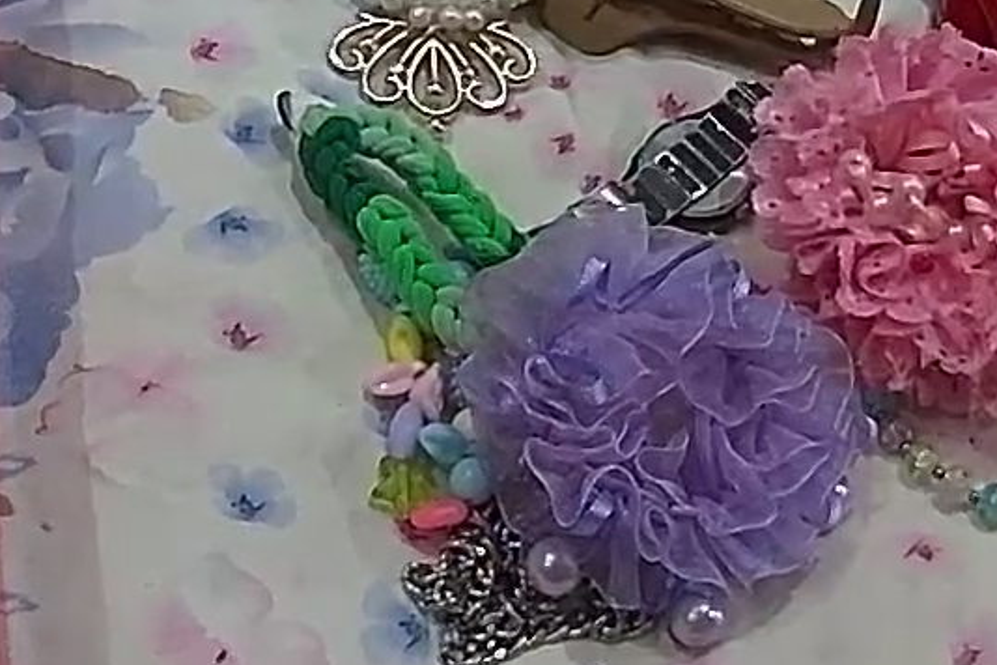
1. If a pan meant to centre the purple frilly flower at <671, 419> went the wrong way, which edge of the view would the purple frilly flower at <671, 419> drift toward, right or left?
Right.
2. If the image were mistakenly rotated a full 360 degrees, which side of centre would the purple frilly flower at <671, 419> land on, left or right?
Right.
